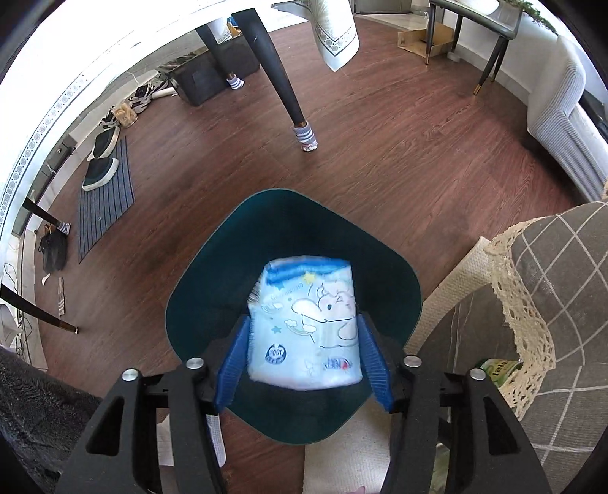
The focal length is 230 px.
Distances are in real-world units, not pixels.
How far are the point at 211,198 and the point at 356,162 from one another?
413 millimetres

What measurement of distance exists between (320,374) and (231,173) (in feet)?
2.09

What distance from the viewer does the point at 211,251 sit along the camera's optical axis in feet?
0.82

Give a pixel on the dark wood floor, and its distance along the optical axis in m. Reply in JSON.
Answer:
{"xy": [380, 152], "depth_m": 0.591}

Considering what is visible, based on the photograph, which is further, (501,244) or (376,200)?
(376,200)

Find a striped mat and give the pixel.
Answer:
[106, 190]

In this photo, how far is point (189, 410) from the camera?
0.163 feet

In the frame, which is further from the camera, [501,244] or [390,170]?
[390,170]

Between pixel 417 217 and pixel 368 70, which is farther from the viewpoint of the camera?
pixel 368 70

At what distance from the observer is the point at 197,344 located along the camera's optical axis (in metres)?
0.25

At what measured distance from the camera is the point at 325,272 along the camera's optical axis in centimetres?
12.6

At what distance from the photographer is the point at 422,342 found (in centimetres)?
41.9

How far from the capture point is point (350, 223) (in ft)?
0.74

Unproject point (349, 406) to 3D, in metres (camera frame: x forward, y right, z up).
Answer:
(0.187, 0.044, -0.143)

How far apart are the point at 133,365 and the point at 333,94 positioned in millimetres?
1107

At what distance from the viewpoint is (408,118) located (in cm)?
62.7

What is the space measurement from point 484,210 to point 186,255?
2.727 ft

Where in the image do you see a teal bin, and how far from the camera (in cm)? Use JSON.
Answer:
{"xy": [198, 304], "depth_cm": 27.0}

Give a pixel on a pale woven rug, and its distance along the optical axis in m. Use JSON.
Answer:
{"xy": [456, 281], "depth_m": 0.441}

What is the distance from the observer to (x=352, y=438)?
14.92 inches

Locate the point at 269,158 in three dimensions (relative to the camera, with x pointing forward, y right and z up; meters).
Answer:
(0.623, -0.096, 0.281)
